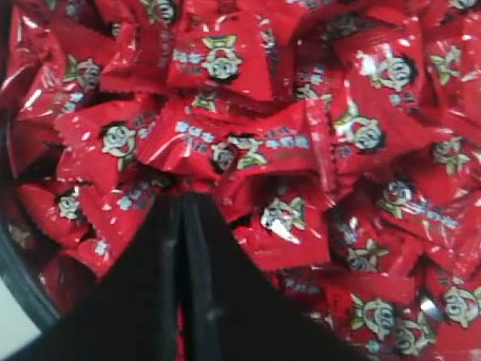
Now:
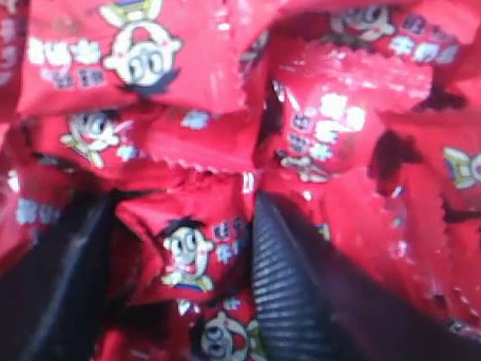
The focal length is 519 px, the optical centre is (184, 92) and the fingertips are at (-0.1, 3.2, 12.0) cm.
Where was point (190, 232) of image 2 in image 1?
[246, 139]
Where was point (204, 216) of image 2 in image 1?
[255, 131]
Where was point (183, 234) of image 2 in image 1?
[243, 139]
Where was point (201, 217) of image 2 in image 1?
[254, 132]
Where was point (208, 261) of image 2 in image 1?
[259, 148]
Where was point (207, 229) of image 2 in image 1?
[258, 136]
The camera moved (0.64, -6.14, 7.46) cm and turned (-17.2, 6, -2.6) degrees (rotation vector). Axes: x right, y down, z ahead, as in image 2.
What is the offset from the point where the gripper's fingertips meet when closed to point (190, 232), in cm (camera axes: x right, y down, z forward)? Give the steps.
Same point in image 1: (246, 139)
Lens distortion: small
Without the rotation = (246, 139) rotated by (17.2, -6, 2.6) degrees = (193, -17)
Shift in y = -17 - 232 = -249 px
Pixels from centre = -17 - 92 = -109 px
Depth = (focal length × move down - pixels from centre × move ahead) / shift = (519 × (-6.14) - (-109) × 7.46) / (-249) = (-3186.66 - (-813.14)) / (-249) = -2373.52 / (-249) = 9.5 cm
Right of the camera = (x - centre x) × depth / focal length = (190 - 184) × 9.5 / 519 = 0.1 cm
Down from the camera = (y - centre y) × depth / focal length = (232 - 92) × 9.5 / 519 = 2.6 cm
From the fingertips = (right, down, depth) - fingertips = (0.1, 2.6, 9.5) - (-0.1, 3.2, 12.0) = (0.2, -0.6, -2.5) cm
Between the fingers? maybe
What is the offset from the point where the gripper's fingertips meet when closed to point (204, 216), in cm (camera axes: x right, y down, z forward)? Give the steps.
Same point in image 1: (255, 131)
Lens distortion: small
Without the rotation = (255, 131) rotated by (17.2, -6, 2.6) degrees = (203, -25)
Shift in y = -25 - 216 = -241 px
Pixels from centre = -25 - 92 = -117 px
Depth = (focal length × move down - pixels from centre × move ahead) / shift = (519 × (-6.14) - (-117) × 7.46) / (-241) = (-3186.66 - (-872.82)) / (-241) = -2313.84 / (-241) = 9.6 cm
Right of the camera = (x - centre x) × depth / focal length = (204 - 184) × 9.6 / 519 = 0.4 cm
Down from the camera = (y - centre y) × depth / focal length = (216 - 92) × 9.6 / 519 = 2.3 cm
From the fingertips = (right, down, depth) - fingertips = (0.4, 2.3, 9.6) - (-0.1, 3.2, 12.0) = (0.5, -0.9, -2.4) cm
Between the fingers? maybe
